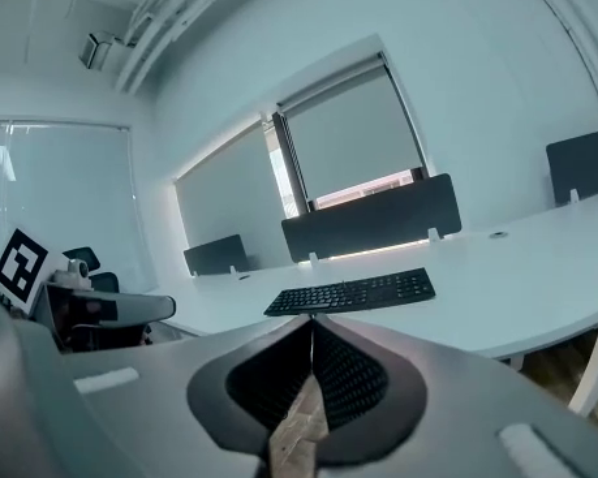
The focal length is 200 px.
<question>What distance separates the spot at pixel column 502, row 281 from the keyboard at column 353, row 291? Use cm. Reply in plain English.</question>
<answer>They're about 34.4 cm apart.</answer>
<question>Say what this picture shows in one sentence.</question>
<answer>It shows a gripper's view of an office with a white desk, a keyboard, dark dividers and windows covered by blinds.</answer>
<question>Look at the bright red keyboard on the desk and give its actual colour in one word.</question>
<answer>Black</answer>
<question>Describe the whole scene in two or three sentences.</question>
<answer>A gripper with dark, textured jaws is in the foreground, facing a long white desk with a black keyboard on it. Dark divider panels stand along the desk, and behind them are windows with blinds pulled most of the way down. On the left, a black-and-white square marker is visible near some dark equipment.</answer>
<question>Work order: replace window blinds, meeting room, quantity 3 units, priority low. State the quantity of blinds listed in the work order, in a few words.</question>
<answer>3 units</answer>
<question>distance from the spot at pixel column 285, row 61 to the spot at pixel column 147, row 159? Use cm. Reply in plain English.</question>
<answer>About 161.6 cm.</answer>
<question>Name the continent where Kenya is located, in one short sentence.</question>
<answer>Kenya is located in Africa.</answer>
<question>Say whether the keyboard at column 353, row 291 is located less than 30 cm from the camera that shot this. (Y/N)</question>
<answer>N</answer>
<question>If I'm looking through this camera, how far away is the spot at pixel column 147, row 159? Use cm. Reply in plain English.</question>
<answer>Roughly 161.6 cm from the viewpoint.</answer>
